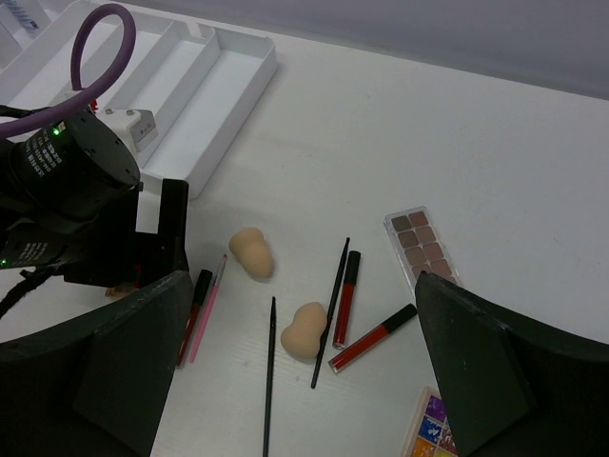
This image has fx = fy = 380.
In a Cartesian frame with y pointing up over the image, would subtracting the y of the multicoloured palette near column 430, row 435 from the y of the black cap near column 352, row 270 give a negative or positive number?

positive

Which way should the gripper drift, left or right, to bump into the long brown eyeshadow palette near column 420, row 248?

right

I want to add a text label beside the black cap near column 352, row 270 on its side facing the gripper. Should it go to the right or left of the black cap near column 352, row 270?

left

